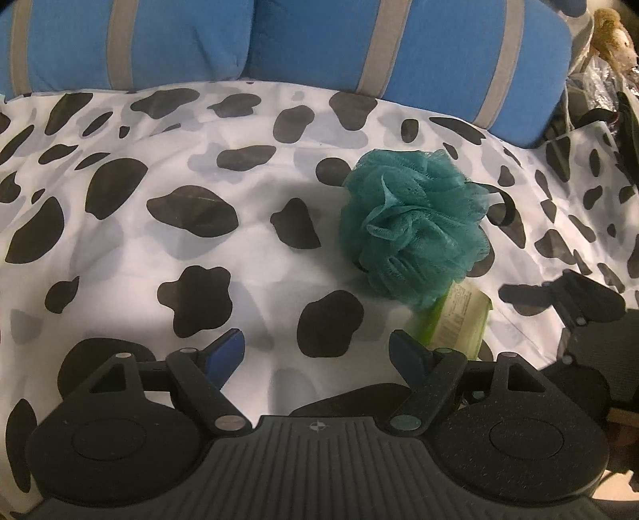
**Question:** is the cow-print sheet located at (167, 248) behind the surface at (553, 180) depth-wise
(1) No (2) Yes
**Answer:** 1

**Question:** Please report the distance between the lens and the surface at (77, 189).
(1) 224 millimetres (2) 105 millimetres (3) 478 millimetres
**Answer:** 1

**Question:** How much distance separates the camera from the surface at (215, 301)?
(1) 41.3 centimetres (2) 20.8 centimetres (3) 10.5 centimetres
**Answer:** 2

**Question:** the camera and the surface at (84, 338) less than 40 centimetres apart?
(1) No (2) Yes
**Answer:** 2

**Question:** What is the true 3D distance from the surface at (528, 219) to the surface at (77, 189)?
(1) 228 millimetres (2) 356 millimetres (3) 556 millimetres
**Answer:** 3

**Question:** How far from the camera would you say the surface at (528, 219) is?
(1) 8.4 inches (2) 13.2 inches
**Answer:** 2

